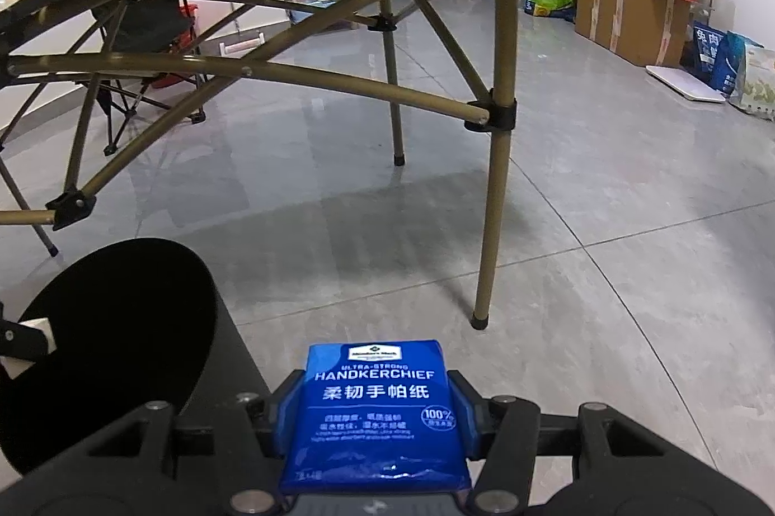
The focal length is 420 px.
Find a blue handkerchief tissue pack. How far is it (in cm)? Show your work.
Position in the image: (376, 414)
Endpoints: (277, 416), (473, 416)
Span in pixels = 473 - 277 = 196 px
True span ~ 4.9 cm
Depth = focal length * true span / span in pixels = 420 * 4.9 / 196 = 10.5 cm
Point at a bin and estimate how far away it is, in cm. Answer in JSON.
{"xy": [112, 325], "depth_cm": 33.9}
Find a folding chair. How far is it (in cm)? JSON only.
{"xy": [145, 29], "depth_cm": 102.7}
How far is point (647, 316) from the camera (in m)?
0.532
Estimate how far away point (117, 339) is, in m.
0.350
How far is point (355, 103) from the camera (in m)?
1.041
